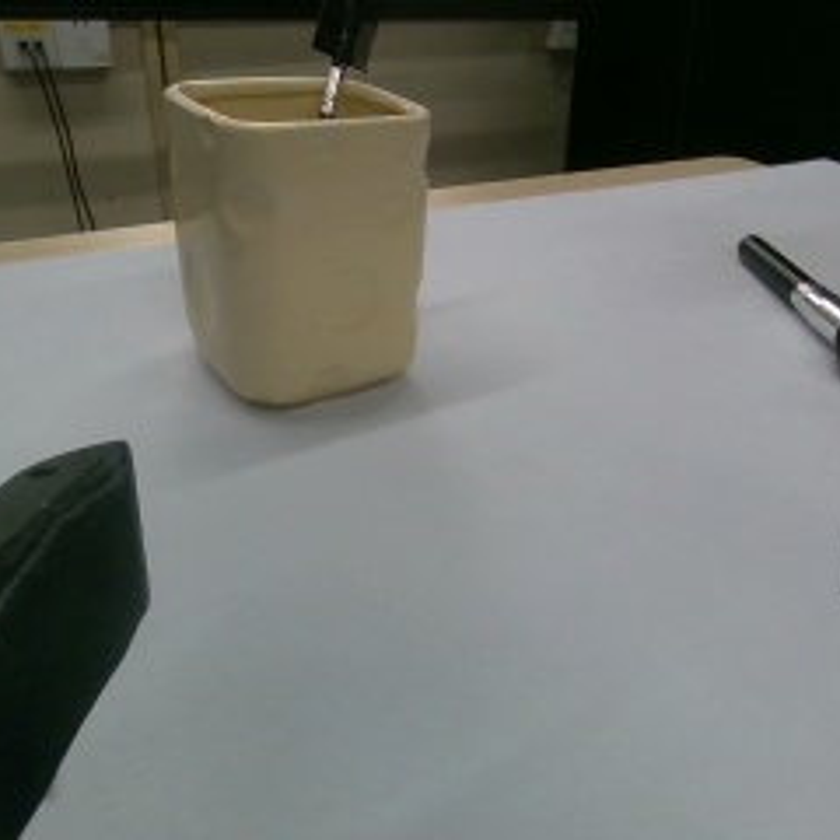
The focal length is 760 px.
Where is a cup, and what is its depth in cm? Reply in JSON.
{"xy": [299, 187], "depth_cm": 25.0}
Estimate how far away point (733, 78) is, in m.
1.39
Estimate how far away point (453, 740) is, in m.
0.19
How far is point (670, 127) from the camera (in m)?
1.54
